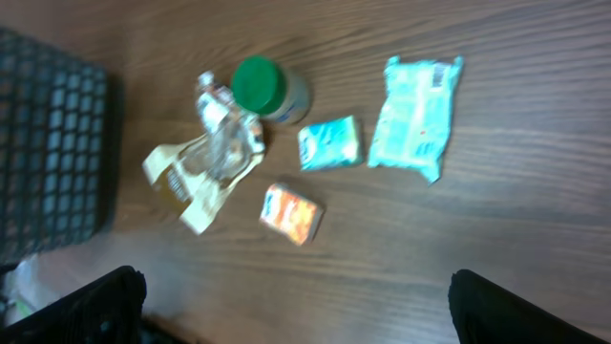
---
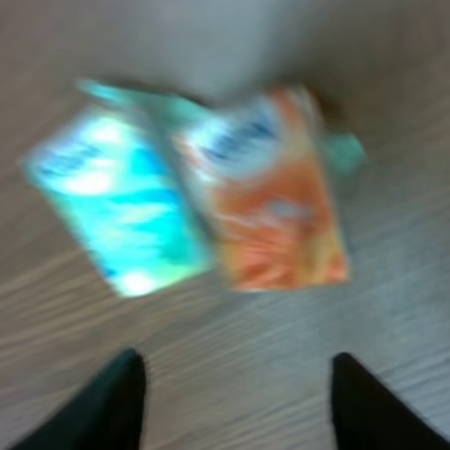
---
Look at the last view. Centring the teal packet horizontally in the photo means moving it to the right.
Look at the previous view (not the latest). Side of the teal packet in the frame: right.
